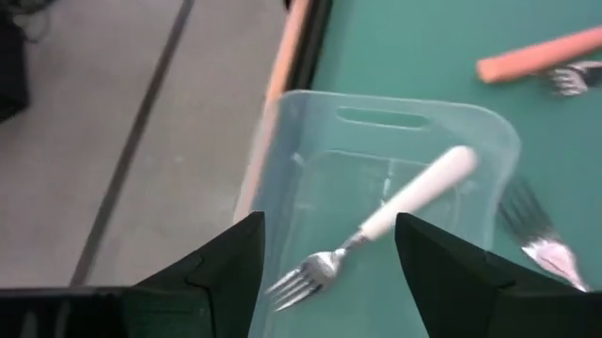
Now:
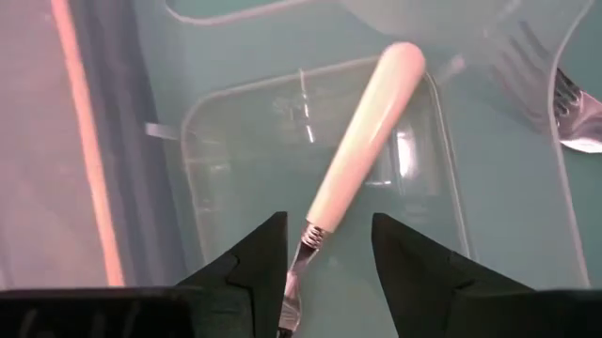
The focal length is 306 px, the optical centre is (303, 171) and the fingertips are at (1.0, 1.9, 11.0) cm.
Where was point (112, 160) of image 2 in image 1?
[269, 163]
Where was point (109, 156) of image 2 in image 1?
[269, 161]
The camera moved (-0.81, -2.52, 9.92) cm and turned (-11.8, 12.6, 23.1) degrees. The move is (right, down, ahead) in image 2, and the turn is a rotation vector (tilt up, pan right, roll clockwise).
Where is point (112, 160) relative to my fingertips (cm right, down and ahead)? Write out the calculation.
In image 1: (269, 163)
Lens distortion: small
With the camera's turn undone = (269, 163) rotated by (11.8, -12.6, -23.1) degrees = (184, 128)
Shift in x = 184 - 112 = 72 px
Pixels from centre = 184 - 303 = -119 px
Depth = (focal length * move right - pixels from centre * move ahead) / shift = (306 * (-0.81) - (-119) * 9.92) / 72 = (-247.86 - (-1180.48)) / 72 = 932.62 / 72 = 13.0 cm
Right of the camera: about -8.3 cm
Down from the camera: about -0.5 cm
From the fingertips = (right, down, depth) - fingertips = (-8.3, -0.5, 13.0) - (1.0, 1.9, 11.0) = (-9.3, -2.4, 2.0) cm
Between the fingers? no
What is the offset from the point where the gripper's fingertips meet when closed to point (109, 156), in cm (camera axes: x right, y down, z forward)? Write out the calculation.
In image 1: (269, 161)
Lens distortion: small
With the camera's turn undone = (269, 161) rotated by (11.8, -12.6, -23.1) degrees = (183, 126)
Shift in x = 183 - 109 = 74 px
Pixels from centre = 183 - 303 = -120 px
Depth = (focal length * move right - pixels from centre * move ahead) / shift = (306 * (-0.81) - (-120) * 9.92) / 74 = (-247.86 - (-1190.4)) / 74 = 942.54 / 74 = 12.7 cm
Right of the camera: about -8.2 cm
Down from the camera: about -0.6 cm
From the fingertips = (right, down, depth) - fingertips = (-8.2, -0.6, 12.7) - (1.0, 1.9, 11.0) = (-9.2, -2.5, 1.7) cm
Between the fingers? no
